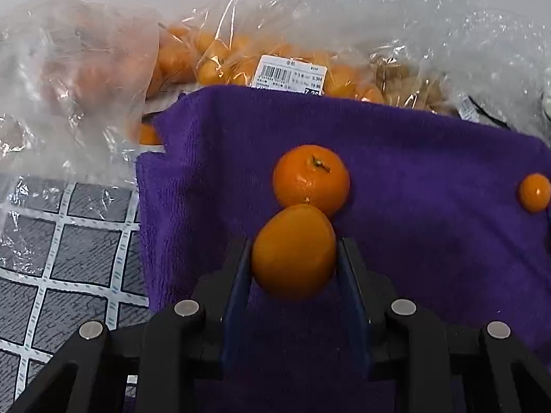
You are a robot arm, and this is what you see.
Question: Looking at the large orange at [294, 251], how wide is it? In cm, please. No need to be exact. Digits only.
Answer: 3

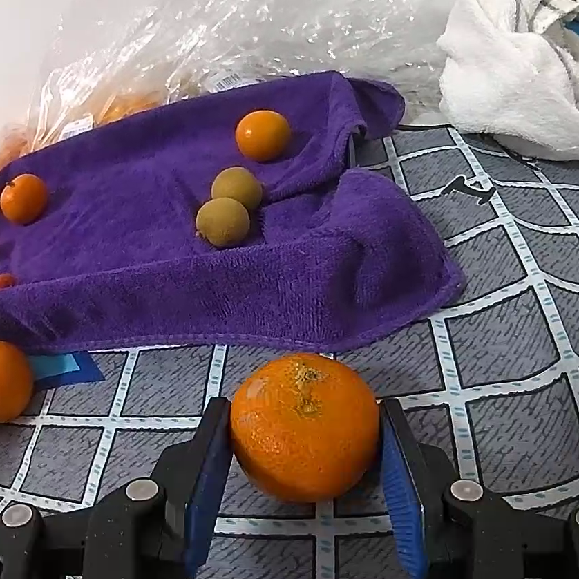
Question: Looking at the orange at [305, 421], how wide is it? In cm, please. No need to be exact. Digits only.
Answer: 4

